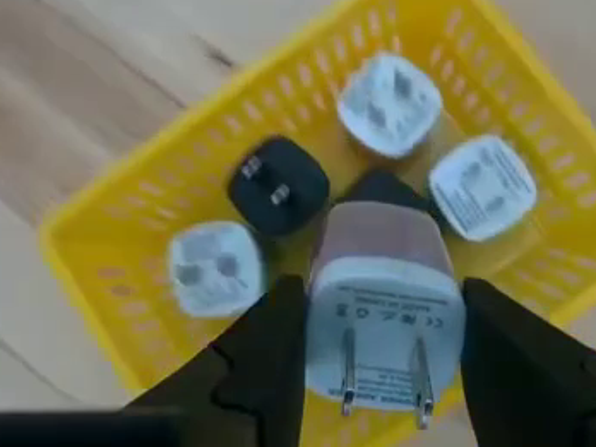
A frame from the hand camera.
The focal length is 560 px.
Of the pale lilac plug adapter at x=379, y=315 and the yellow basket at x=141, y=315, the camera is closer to the pale lilac plug adapter.
